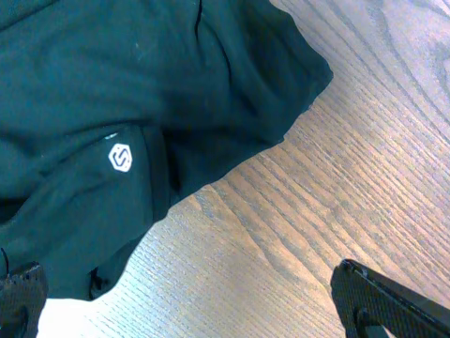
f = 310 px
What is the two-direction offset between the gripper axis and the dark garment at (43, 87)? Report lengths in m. The sideways and vertical offset from the gripper's axis to the dark garment at (43, 87) is 0.11 m left and 0.03 m up.
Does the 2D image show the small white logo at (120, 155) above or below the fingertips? In the 2D image, the small white logo at (120, 155) is above the fingertips.
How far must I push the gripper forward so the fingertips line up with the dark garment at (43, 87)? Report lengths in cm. Approximately 16 cm.
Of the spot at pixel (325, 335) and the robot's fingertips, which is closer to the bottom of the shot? The spot at pixel (325, 335) is nearer the bottom of the shot than the robot's fingertips.
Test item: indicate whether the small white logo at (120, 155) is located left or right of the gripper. Left for the small white logo at (120, 155).
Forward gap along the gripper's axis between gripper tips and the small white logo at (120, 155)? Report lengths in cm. I'd say 12 cm.
